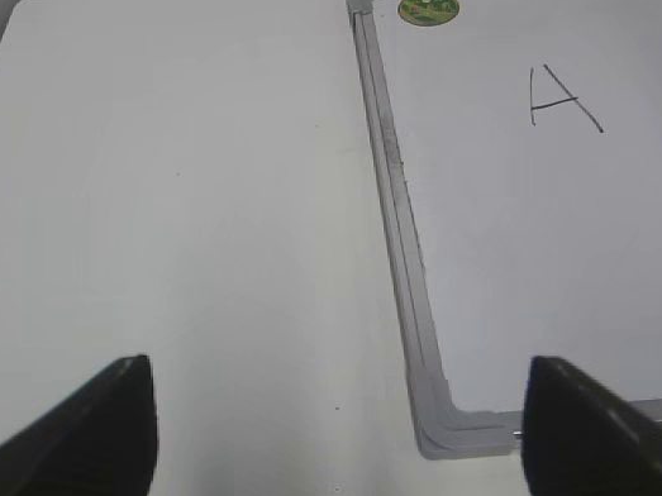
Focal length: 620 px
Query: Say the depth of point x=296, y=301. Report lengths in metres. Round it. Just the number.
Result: 0.41
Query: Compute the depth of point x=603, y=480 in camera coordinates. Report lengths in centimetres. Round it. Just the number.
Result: 9
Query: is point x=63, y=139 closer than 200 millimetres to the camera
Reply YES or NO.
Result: NO
